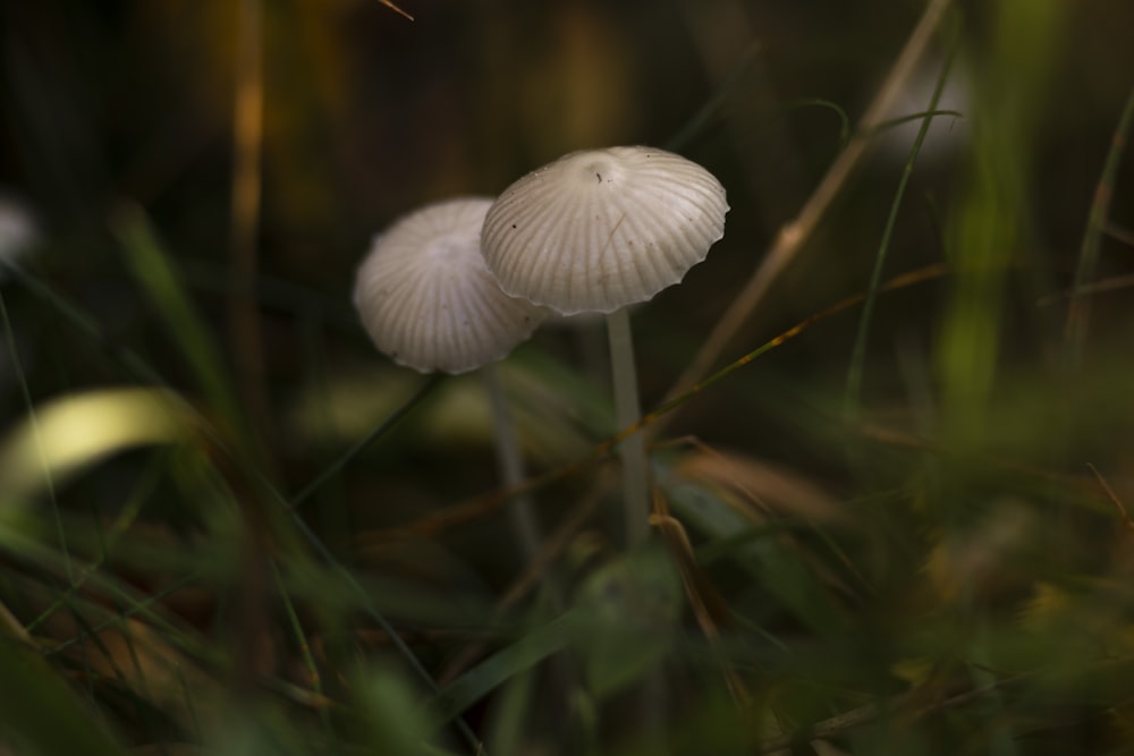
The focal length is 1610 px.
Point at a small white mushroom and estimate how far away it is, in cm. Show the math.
Pixel: (607, 255)
Edges: (600, 150), (631, 541)
Size in the image = √((631 − 600)² + (541 − 150)²) = 392 px
Actual size ≈ 3.0 cm
Depth = focal length × actual size / size in the image = 1610 × 3.0 / 392 = 12.3 cm
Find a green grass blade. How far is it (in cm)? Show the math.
Pixel: (883, 246)
Edges: (846, 416), (955, 39)
Size in the image = √((955 − 846)² + (416 − 39)²) = 392 px
Actual size ≈ 3.3 cm
Depth = focal length × actual size / size in the image = 1610 × 3.3 / 392 = 13.6 cm
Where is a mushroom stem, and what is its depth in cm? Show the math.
Pixel: (625, 421)
Edges: (618, 309), (639, 543)
Size in the image = √((639 − 618)² + (543 − 309)²) = 235 px
Actual size ≈ 2.0 cm
Depth = focal length × actual size / size in the image = 1610 × 2.0 / 235 = 13.7 cm
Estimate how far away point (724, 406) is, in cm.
20.0
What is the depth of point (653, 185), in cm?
12.2
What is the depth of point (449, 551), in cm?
18.4
